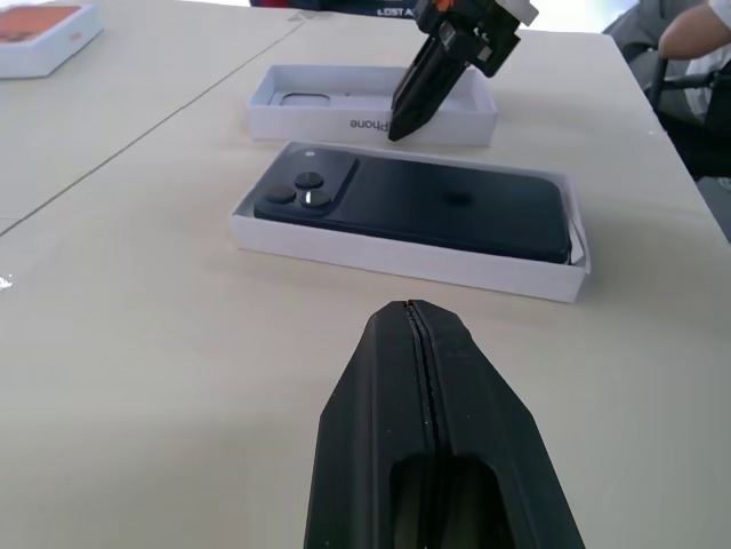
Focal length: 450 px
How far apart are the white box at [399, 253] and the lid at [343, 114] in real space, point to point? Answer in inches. about 6.2 in
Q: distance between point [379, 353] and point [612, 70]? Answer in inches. about 20.9 in
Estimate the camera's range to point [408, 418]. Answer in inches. about 2.4 in
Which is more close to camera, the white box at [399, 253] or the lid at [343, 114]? the white box
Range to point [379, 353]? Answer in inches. about 2.8 in
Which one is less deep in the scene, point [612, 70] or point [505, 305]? point [505, 305]
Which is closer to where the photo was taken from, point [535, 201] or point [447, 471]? point [447, 471]
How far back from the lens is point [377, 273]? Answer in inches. about 8.9 in
